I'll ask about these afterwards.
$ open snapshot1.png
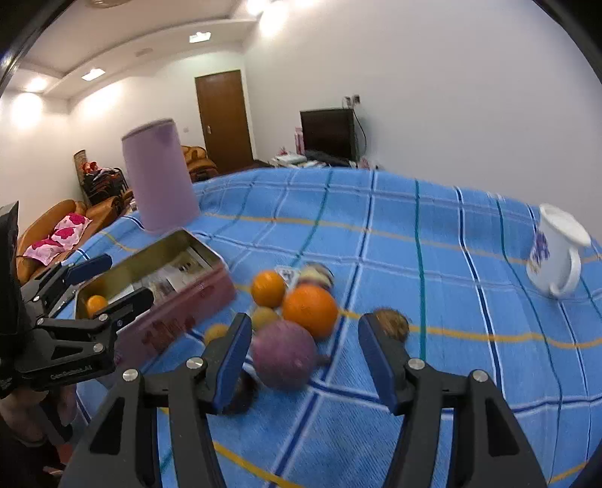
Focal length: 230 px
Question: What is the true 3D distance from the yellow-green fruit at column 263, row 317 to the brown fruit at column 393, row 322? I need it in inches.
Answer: 4.4

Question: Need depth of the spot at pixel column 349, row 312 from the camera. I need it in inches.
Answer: 8.3

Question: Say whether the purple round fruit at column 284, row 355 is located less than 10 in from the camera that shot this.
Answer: yes

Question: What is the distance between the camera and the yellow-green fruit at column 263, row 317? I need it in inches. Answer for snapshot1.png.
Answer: 7.7

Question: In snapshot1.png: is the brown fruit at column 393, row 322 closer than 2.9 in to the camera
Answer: no

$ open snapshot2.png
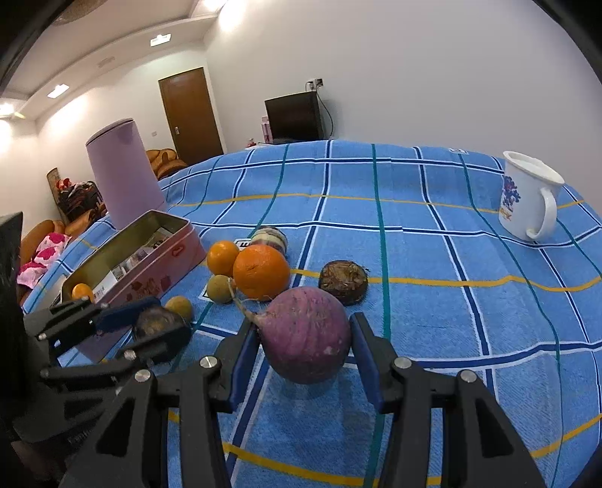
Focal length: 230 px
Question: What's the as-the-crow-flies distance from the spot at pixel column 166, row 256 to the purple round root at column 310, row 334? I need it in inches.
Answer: 7.6

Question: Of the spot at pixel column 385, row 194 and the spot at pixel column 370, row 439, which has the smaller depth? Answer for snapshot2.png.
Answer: spot at pixel column 370, row 439

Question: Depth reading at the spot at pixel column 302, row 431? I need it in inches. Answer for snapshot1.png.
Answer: 4.9

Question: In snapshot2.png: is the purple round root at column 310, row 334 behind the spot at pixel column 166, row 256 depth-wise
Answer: no

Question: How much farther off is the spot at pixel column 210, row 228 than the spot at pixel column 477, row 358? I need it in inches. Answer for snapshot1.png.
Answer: 9.8

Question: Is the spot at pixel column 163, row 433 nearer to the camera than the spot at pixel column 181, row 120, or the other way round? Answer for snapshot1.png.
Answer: spot at pixel column 163, row 433

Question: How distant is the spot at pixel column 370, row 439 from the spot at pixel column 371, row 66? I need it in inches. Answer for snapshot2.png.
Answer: 65.3

